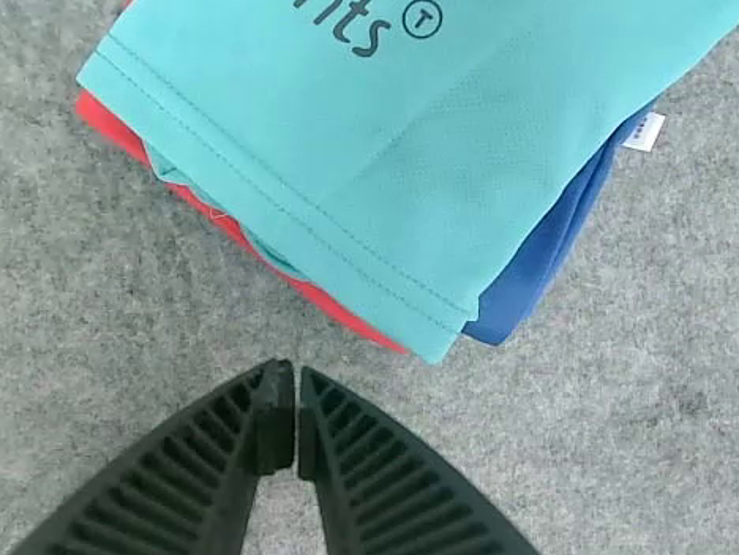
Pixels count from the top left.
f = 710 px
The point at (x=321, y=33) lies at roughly 20.8 cm from the camera.
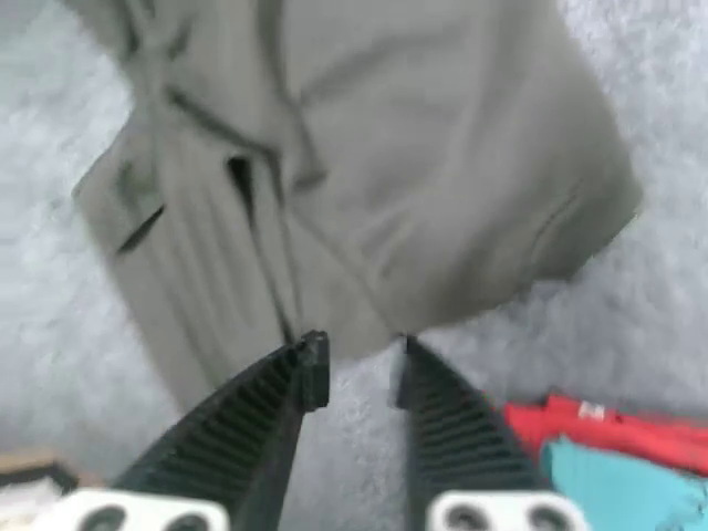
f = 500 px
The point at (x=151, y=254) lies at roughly 20.3 cm from the camera.
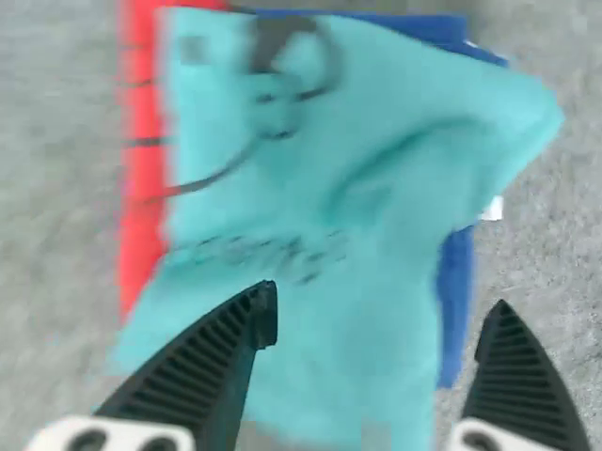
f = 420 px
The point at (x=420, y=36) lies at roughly 17.8 cm from the camera.
